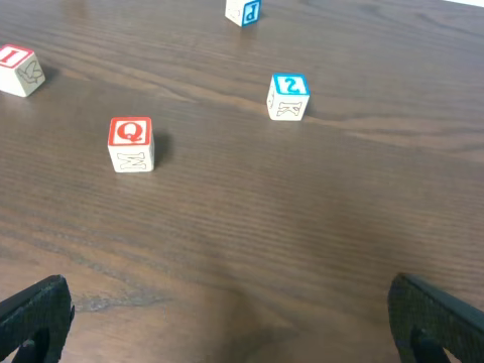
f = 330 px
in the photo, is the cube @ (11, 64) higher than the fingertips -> Yes.
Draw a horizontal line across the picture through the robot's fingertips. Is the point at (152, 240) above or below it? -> Above.
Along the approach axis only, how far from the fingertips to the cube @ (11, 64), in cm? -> 22.0 cm.
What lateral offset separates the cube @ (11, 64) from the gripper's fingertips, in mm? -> 184 mm to the left.
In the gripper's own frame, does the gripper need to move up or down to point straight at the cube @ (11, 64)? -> Up.
